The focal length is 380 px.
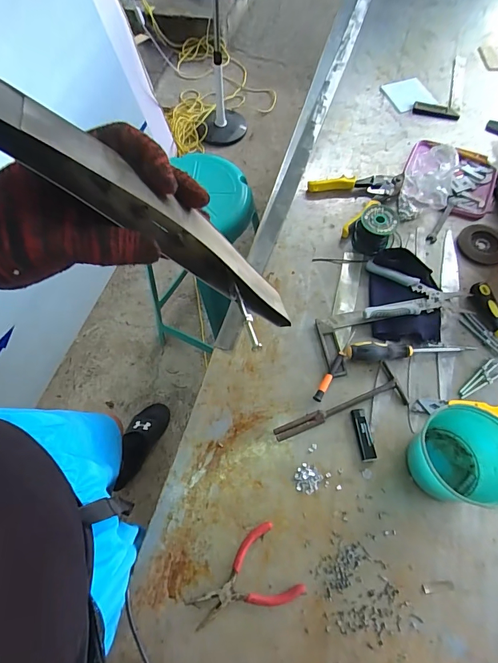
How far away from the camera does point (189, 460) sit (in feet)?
1.99

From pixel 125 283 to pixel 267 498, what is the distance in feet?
4.28

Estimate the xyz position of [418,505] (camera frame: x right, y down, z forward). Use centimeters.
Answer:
(25.3, 26.0, 57.3)

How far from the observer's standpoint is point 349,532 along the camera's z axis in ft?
1.83

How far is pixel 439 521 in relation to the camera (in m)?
0.56

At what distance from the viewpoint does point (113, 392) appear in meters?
1.45

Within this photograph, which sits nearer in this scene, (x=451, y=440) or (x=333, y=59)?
(x=451, y=440)

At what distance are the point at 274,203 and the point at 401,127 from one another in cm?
39.1

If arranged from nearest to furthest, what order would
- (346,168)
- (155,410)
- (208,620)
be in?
(208,620), (346,168), (155,410)

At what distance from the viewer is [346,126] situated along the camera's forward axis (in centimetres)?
94.5

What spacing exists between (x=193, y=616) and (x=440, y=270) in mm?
712

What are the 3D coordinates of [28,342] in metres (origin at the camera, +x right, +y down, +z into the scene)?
(-0.812, 0.041, 1.418)

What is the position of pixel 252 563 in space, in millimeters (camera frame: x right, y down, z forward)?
(4, 326, 540)

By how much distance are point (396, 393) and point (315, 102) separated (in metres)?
0.79

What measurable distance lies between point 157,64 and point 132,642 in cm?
264.6

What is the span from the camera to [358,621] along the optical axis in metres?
0.51

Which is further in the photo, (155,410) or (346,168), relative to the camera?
(155,410)

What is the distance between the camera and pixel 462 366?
2.178 ft

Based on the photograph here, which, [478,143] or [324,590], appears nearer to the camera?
[324,590]

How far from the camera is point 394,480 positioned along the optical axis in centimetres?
58.9

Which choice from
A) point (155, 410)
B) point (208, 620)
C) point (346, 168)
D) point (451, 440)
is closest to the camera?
point (208, 620)

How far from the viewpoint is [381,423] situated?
623mm

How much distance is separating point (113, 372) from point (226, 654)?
1.14 m
